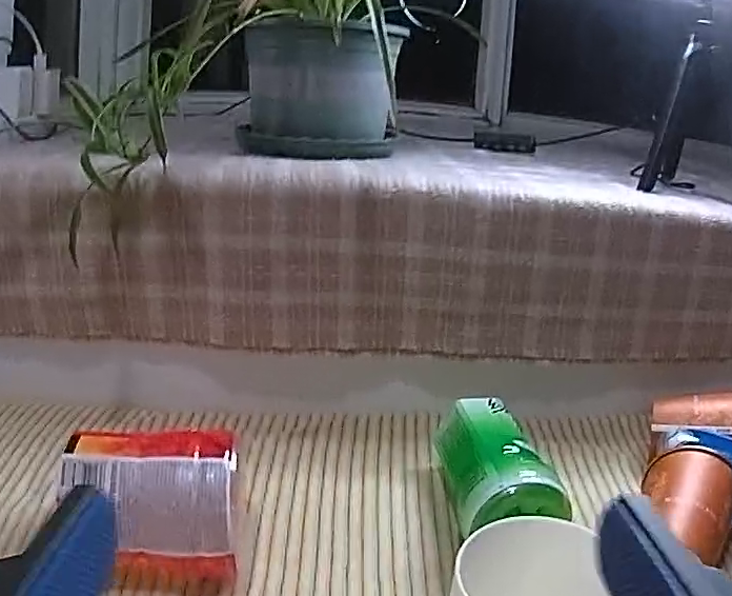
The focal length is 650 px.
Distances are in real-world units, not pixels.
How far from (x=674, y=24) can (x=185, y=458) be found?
4.293 ft

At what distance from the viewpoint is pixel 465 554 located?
24.4 cm

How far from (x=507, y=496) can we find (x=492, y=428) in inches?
2.81

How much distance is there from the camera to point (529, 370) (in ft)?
1.686

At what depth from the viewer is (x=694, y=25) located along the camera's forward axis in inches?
20.34

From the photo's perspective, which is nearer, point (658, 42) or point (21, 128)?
point (21, 128)

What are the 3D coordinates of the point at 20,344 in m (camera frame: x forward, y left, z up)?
(0.479, 0.284, -0.037)

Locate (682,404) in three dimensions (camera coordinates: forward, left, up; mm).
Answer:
(452, -244, -80)

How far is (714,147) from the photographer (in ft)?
4.166

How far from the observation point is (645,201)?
483mm

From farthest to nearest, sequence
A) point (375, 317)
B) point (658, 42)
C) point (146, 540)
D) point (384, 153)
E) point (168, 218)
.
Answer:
point (658, 42) → point (384, 153) → point (375, 317) → point (168, 218) → point (146, 540)

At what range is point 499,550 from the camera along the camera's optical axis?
260 mm

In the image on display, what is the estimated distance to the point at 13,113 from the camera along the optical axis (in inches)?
23.46

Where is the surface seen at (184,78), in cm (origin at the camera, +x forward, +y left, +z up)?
(41.7, 12.4, 15.2)

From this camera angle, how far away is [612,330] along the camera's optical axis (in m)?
0.501

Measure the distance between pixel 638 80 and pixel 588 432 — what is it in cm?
96.9

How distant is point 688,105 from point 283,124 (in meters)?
0.367

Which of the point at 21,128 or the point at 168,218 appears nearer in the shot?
the point at 168,218

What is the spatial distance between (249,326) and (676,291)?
0.346 metres

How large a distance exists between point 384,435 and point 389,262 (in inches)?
5.27

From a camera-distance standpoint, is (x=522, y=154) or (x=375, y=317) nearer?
(x=375, y=317)

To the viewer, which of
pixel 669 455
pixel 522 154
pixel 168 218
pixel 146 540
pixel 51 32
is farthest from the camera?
pixel 51 32

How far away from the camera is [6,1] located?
2.063 ft
